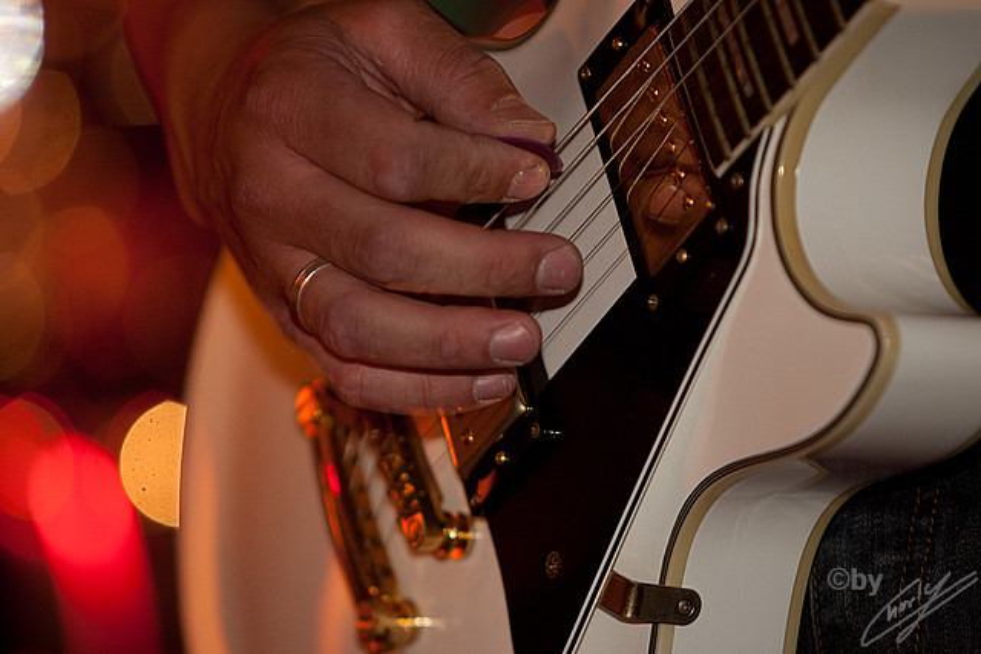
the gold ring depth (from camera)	411 millimeters.
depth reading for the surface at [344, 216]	389 millimeters.
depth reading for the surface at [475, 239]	384 millimeters.
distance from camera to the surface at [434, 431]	486 millimeters.
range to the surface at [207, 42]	510 millimeters.
